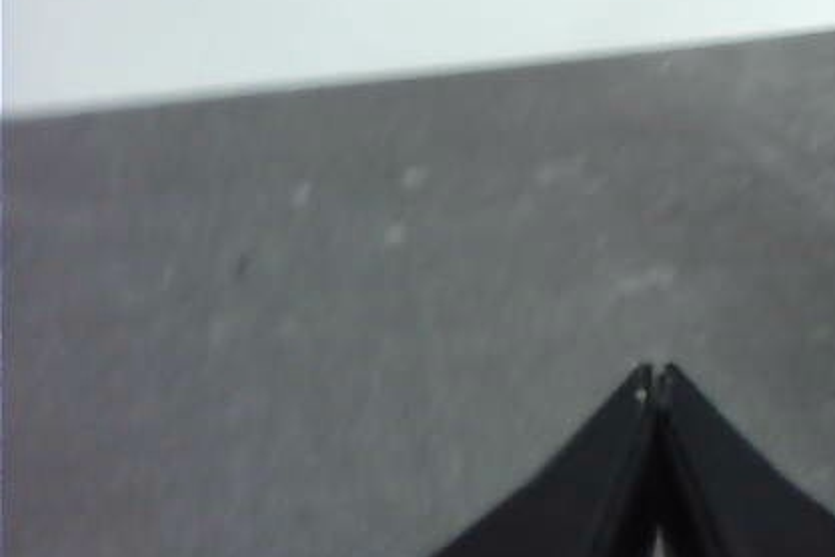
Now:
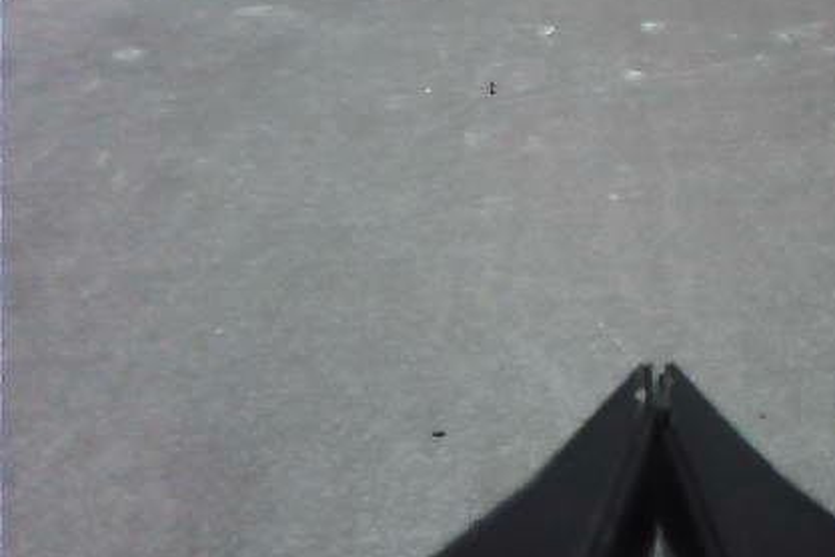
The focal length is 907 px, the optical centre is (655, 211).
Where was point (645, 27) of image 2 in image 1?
[407, 178]
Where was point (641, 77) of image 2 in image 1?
[403, 235]
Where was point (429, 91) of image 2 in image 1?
[170, 278]
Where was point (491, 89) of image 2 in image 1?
[240, 268]
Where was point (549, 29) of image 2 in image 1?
[304, 189]
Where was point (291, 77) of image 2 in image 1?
[7, 279]
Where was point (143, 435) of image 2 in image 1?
out of view
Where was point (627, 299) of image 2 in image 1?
[393, 496]
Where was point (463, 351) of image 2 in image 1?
out of view
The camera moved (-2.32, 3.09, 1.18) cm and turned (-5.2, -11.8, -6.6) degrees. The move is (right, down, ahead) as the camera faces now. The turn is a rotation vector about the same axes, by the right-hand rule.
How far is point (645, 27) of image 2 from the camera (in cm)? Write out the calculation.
In image 1: (407, 178)
Lens distortion: small
Without the rotation = (407, 178) rotated by (5.2, 11.8, 6.6) degrees = (608, 80)
Shift in y = 80 - 27 = 53 px
Pixels from centre = 80 - 211 = -131 px
Depth = (focal length * move down - pixels from centre * move ahead) / shift = (907 * 3.09 - (-131) * 1.18) / 53 = (2802.63 - (-154.58)) / 53 = 2957.21 / 53 = 55.8 cm
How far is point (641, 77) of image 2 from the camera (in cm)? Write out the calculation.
In image 1: (403, 235)
Lens distortion: small
Without the rotation = (403, 235) rotated by (5.2, 11.8, 6.6) degrees = (599, 135)
Shift in y = 135 - 77 = 58 px
Pixels from centre = 135 - 211 = -76 px
Depth = (focal length * move down - pixels from centre * move ahead) / shift = (907 * 3.09 - (-76) * 1.18) / 58 = (2802.63 - (-89.68)) / 58 = 2892.31 / 58 = 49.9 cm
